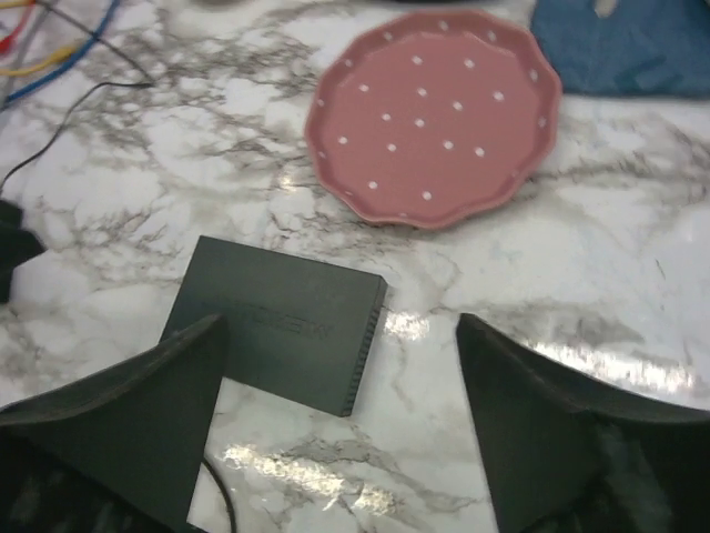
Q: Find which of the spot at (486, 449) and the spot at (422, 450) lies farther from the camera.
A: The spot at (422, 450).
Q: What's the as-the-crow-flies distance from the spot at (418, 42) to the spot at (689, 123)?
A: Roughly 21.4 cm.
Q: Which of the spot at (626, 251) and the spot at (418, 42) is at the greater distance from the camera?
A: The spot at (418, 42).
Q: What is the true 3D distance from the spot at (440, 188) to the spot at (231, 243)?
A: Roughly 16.9 cm.
